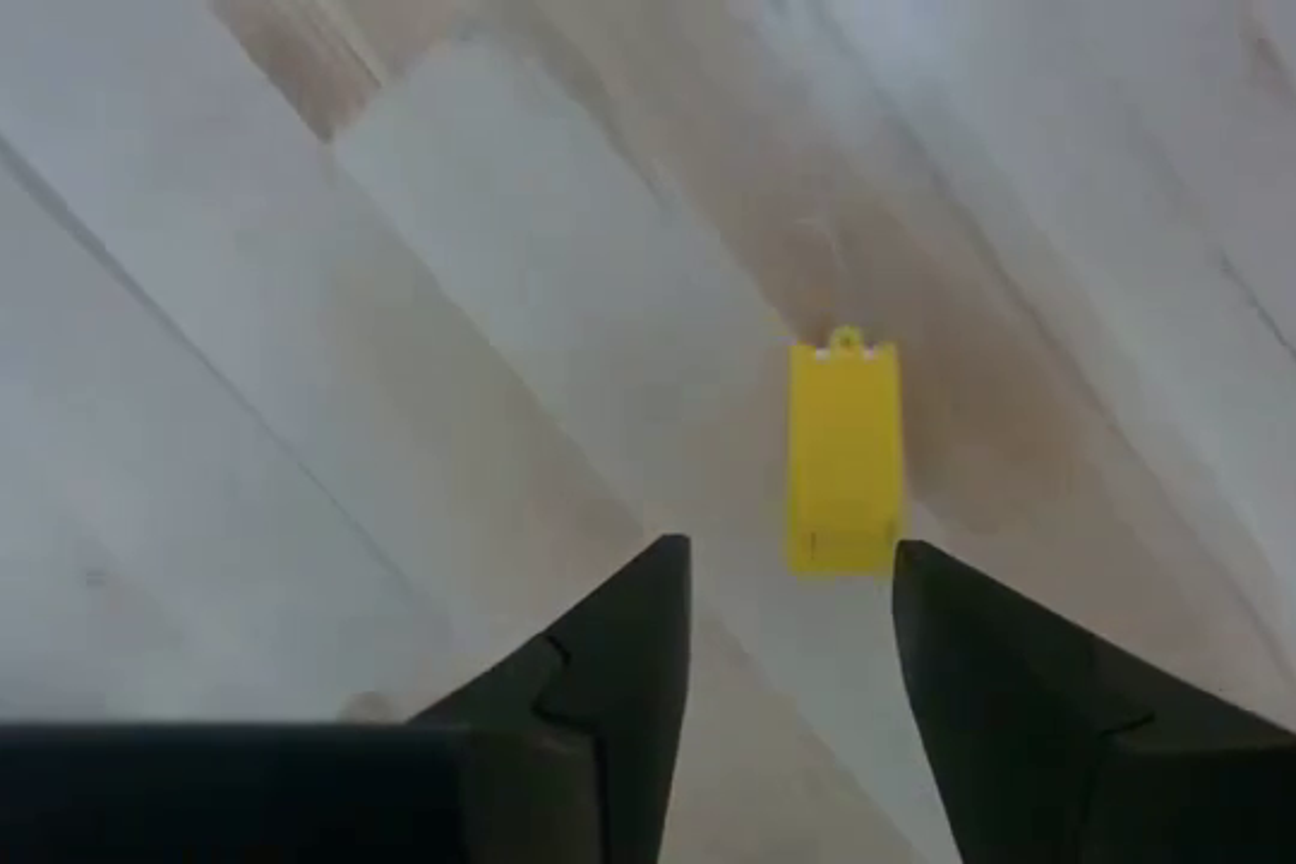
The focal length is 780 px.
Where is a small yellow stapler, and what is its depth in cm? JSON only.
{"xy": [843, 457], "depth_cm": 11.6}
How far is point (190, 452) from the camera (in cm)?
14.6
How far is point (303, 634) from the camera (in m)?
0.153
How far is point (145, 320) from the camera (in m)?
0.141
